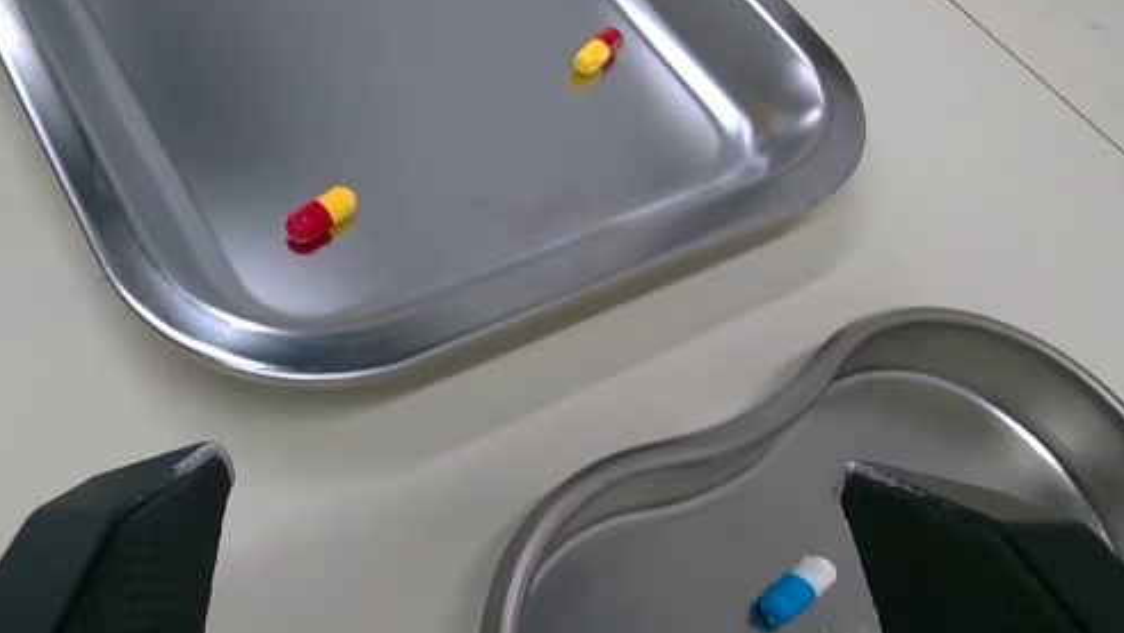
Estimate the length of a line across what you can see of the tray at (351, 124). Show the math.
Physical span ≈ 20.5 cm
Opposite edges: (35, 124), (862, 124)
Span in pixels = 862 - 35 = 827 px
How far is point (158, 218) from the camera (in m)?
0.209
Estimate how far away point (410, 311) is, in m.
0.185
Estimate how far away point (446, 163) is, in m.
0.238
